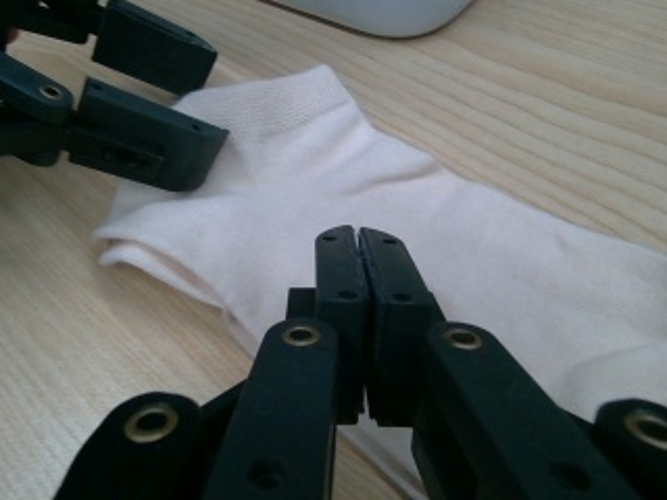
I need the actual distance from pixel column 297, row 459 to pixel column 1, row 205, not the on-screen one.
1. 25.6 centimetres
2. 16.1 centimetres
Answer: 2.
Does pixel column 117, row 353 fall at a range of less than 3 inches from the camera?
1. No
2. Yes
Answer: 1.
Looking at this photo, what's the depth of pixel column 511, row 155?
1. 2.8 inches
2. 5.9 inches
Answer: 2.
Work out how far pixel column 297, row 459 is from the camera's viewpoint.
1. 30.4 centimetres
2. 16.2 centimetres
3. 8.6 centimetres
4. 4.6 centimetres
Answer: 4.
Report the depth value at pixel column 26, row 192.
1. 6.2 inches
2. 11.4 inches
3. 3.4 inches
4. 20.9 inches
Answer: 1.
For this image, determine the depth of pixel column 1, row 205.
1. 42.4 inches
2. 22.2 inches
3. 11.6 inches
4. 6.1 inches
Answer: 4.
